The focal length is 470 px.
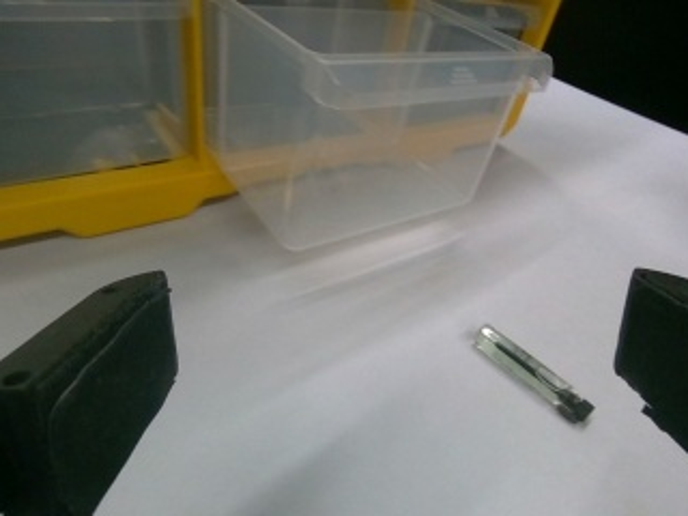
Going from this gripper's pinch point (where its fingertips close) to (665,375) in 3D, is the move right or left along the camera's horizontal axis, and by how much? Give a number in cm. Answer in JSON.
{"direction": "right", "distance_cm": 4.3}

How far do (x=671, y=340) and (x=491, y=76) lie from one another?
0.13m

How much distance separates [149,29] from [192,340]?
0.13m

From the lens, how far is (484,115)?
8.08 inches

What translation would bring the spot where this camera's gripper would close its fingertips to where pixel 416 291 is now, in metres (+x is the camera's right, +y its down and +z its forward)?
(0.023, 0.008, 0.107)

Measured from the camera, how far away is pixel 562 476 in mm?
160

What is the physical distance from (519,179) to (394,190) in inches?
6.72

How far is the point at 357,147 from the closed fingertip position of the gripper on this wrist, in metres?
0.08

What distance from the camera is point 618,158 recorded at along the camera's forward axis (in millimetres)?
400

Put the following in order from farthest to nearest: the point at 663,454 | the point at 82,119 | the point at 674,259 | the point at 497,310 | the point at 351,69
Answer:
1. the point at 674,259
2. the point at 497,310
3. the point at 82,119
4. the point at 663,454
5. the point at 351,69

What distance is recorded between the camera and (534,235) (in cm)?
28.0

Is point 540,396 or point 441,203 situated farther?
point 441,203

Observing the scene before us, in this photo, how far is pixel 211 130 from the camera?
21.8cm

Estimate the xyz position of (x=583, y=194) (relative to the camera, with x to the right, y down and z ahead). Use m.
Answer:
(0.174, -0.046, 0.335)

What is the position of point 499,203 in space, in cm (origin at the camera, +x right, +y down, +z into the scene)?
(10.1, -3.6, 30.2)

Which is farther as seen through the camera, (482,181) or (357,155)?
(482,181)

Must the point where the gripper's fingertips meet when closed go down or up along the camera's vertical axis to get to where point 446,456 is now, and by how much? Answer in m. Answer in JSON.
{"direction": "down", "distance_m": 0.060}

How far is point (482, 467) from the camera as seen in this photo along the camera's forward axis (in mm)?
158

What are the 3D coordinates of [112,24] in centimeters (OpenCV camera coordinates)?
(-8.9, -9.0, 17.9)

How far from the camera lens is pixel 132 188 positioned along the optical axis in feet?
0.68

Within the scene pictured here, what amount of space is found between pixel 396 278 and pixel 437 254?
0.03 meters

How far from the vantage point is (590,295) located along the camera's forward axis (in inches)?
9.59

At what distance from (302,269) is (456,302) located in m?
0.07

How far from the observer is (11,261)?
7.56 inches

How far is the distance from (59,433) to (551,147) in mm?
416

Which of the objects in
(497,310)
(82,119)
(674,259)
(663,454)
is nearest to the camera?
(663,454)
